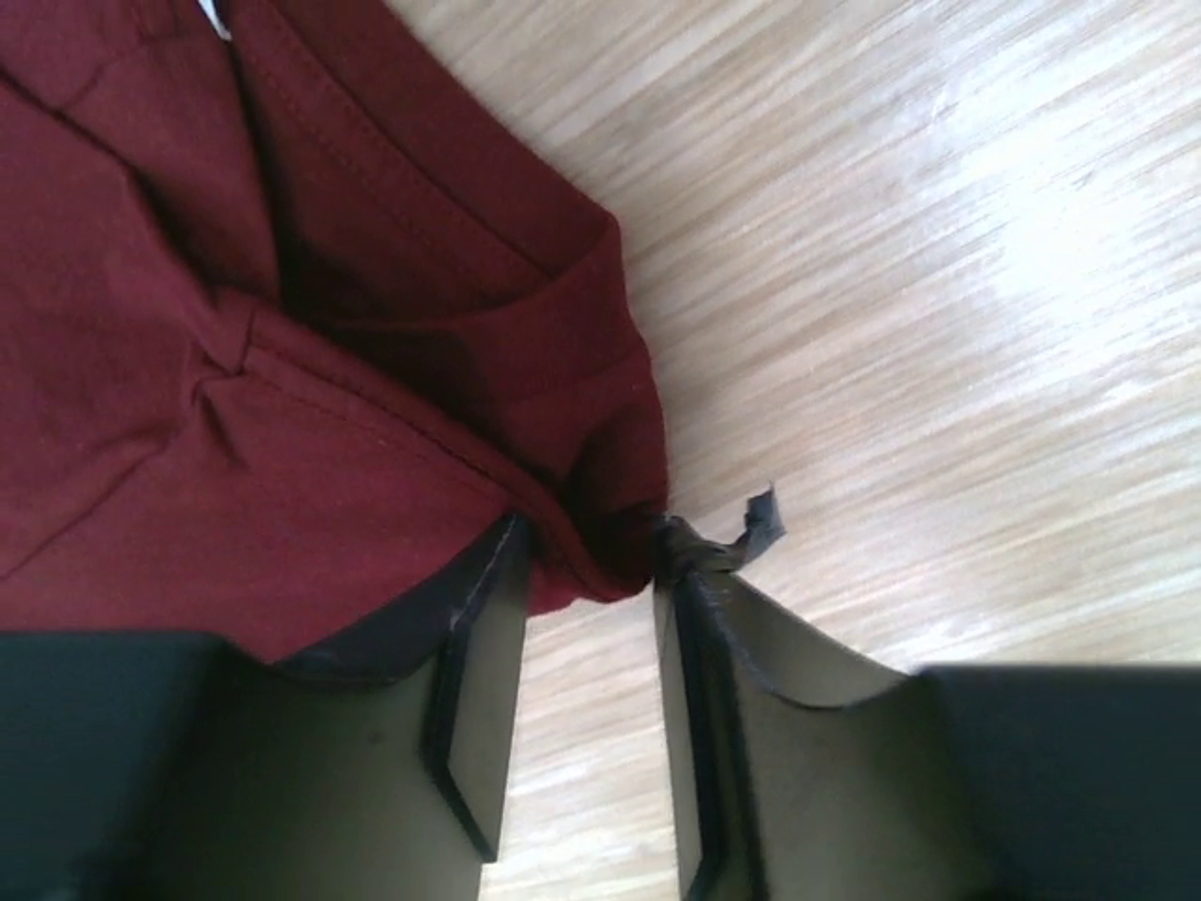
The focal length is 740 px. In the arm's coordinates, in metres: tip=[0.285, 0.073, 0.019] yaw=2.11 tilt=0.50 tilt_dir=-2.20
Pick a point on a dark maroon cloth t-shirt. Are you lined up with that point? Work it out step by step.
Dark maroon cloth t-shirt: pixel (319, 333)
Going straight down, the gripper lands at: (592, 531)
Gap right in the image ≈ -0.052 m
Gap up in the image ≈ 0.039 m
Image right, in the arm's axes = (cos(yaw), sin(yaw)) = (cos(2.11), sin(2.11)) = (-0.513, 0.858)
Image up, in the arm's axes = (-sin(yaw), cos(yaw)) = (-0.858, -0.513)
Move = gap right × image right + gap up × image up = -0.052 × (-0.513, 0.858) + 0.039 × (-0.858, -0.513) = (-0.007, -0.065) m
Goal = tip + move = (0.285, 0.073) + (-0.007, -0.065) = (0.278, 0.008) m
Length of the move = √((-0.007)² + (-0.065)²) = 0.065 m
Lined up (within 0.02 m)? 0.065 ≥ 0.02, so no
